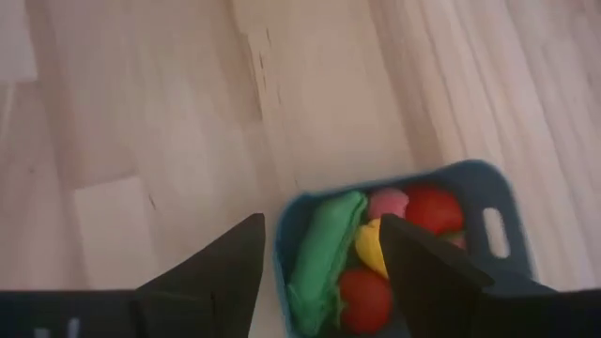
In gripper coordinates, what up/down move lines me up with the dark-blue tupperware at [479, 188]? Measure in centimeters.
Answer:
The gripper should go 2.5 centimeters down.
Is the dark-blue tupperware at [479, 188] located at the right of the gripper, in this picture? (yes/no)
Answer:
yes
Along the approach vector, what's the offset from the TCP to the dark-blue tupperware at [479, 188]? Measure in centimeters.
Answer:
The dark-blue tupperware at [479, 188]: 8.7 centimeters.
